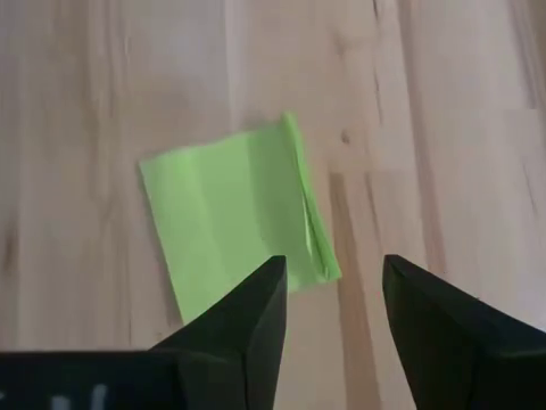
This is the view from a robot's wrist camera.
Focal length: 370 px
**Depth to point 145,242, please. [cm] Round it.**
16 cm

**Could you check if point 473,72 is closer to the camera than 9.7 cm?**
no

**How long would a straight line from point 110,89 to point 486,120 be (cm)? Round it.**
17 cm

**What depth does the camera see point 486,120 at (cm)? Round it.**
17 cm

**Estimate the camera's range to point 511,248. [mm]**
163 mm

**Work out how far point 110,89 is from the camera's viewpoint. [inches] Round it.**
7 in

